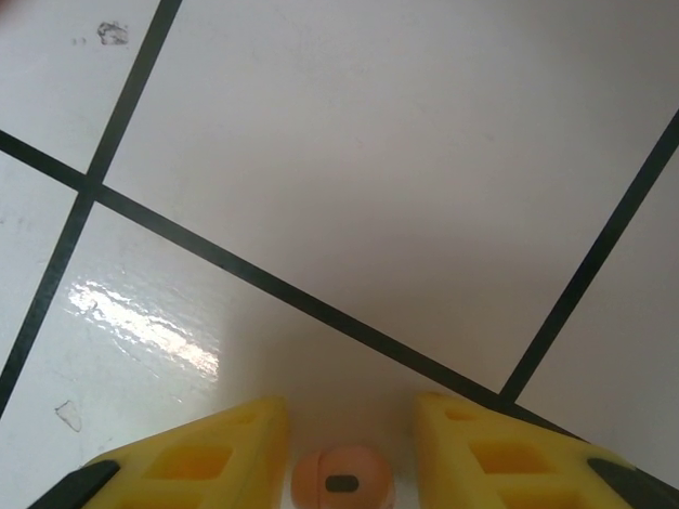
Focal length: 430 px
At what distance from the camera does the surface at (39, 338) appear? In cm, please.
It's roughly 9.5 cm from the lens.

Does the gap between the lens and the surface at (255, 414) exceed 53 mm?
yes

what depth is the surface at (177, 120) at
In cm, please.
I'd estimate 8.7 cm.

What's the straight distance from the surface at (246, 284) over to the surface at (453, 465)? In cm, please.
Approximately 5.3 cm.

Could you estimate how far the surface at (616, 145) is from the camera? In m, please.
The surface at (616, 145) sits about 0.084 m away.

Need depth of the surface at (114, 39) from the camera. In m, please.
Approximately 0.086 m.

